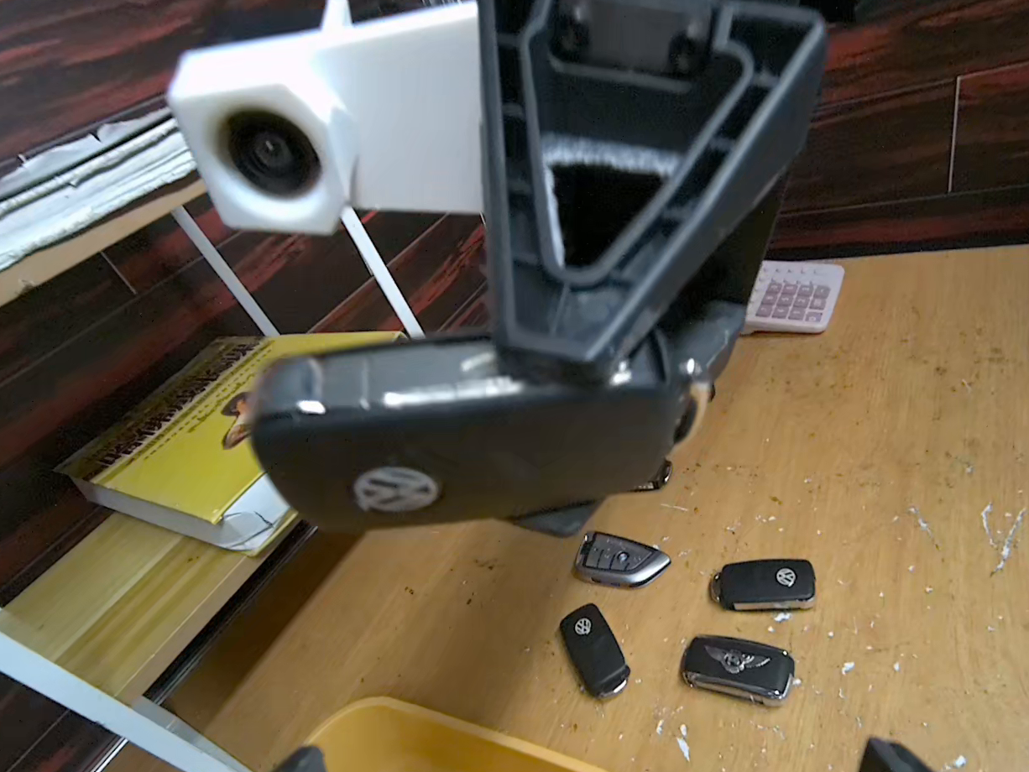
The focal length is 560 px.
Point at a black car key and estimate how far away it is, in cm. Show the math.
Location: (586, 632)
Edges: (574, 611), (615, 693)
Size in pixels = √((615 − 574)² + (693 − 611)²) = 92 px
Real size ≈ 6.2 cm
Distance from the camera = focal length × real size / size in pixels = 560 × 6.2 / 92 = 37.7 cm
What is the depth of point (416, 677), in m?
0.45
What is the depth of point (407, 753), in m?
0.39
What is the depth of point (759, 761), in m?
0.33
